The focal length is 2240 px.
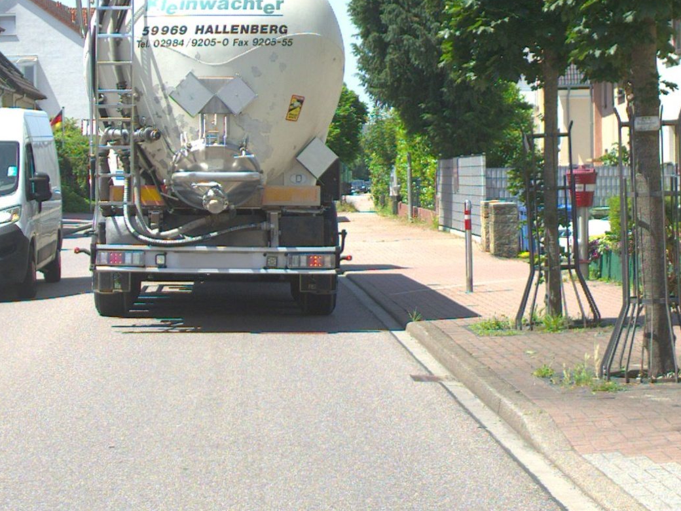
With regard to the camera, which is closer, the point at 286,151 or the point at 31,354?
the point at 31,354

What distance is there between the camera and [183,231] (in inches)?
833

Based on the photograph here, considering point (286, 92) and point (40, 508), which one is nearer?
point (40, 508)

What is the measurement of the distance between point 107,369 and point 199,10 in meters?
4.69

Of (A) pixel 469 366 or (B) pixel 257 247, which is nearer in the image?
(A) pixel 469 366

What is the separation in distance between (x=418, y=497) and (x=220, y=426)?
3.01 m

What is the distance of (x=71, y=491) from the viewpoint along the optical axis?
34.6 feet

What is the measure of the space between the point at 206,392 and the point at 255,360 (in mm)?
2671

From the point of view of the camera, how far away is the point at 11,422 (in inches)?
531

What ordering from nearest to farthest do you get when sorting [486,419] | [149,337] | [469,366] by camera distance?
[486,419] → [469,366] → [149,337]

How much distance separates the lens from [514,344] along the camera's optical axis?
705 inches

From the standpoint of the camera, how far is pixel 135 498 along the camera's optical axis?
34.1 feet

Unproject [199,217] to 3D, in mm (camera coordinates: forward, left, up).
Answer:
(21228, 1336, 362)

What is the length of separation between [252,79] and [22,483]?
10.0 metres

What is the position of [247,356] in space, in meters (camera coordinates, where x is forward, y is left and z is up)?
(18.55, 0.76, -0.83)

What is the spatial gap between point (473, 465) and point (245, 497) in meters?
1.56

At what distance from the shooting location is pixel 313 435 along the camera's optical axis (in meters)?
12.9

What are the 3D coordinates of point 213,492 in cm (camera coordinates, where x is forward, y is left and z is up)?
(1053, 59, -111)

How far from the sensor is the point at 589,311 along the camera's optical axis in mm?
22315

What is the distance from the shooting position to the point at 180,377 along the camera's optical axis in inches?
653

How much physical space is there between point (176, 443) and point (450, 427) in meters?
1.78

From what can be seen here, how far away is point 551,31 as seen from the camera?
18.8m

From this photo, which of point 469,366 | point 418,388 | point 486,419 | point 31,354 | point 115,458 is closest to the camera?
point 115,458
